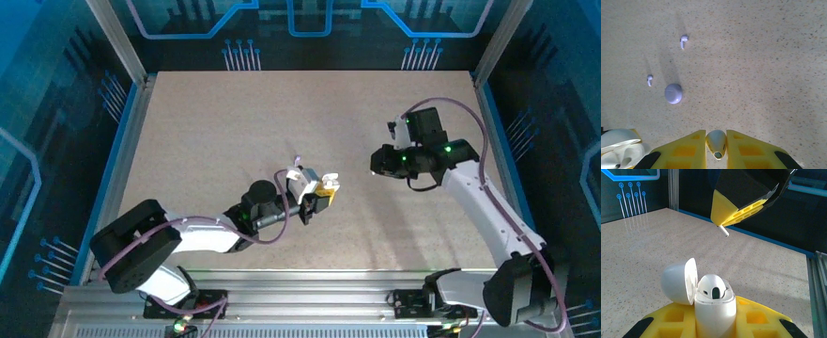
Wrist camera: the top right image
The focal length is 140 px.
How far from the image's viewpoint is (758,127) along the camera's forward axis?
0.250m

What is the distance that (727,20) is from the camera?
280 millimetres

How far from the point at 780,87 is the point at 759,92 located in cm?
3.7

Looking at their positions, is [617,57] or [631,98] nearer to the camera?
[631,98]

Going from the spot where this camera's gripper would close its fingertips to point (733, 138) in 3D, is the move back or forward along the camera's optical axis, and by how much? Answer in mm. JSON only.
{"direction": "back", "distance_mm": 17}

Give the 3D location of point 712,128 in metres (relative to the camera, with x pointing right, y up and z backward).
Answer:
(-0.004, -0.091, -0.297)

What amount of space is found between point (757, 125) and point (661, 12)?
1.234ft

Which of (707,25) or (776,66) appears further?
(707,25)

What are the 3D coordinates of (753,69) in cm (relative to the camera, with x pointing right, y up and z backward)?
(7.1, 3.0, -25.5)

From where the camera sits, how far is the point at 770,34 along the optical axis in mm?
240

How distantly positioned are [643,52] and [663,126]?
0.229 meters

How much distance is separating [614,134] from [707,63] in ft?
0.694

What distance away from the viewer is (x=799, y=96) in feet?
0.718

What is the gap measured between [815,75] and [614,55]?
0.600m

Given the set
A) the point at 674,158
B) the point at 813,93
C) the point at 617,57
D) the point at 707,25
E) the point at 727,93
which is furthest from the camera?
the point at 617,57

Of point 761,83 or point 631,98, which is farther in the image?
point 631,98

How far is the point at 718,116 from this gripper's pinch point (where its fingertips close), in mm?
199

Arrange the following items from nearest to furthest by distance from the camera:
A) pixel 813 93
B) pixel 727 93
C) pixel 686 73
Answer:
pixel 813 93, pixel 727 93, pixel 686 73

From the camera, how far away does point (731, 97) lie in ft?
0.903

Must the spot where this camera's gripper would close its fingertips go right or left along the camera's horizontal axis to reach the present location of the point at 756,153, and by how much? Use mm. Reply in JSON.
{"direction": "right", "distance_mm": 20}

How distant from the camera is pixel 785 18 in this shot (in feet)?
0.751

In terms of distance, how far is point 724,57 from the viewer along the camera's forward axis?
0.929 ft

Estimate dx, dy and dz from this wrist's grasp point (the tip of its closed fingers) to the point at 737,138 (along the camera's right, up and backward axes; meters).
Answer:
(0.011, 0.005, 0.016)

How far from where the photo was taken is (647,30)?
0.405m

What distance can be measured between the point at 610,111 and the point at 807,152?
24.30 inches

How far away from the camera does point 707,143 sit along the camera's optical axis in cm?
8.3

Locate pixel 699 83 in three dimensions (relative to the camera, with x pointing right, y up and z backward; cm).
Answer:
(-3.4, 0.6, -31.4)
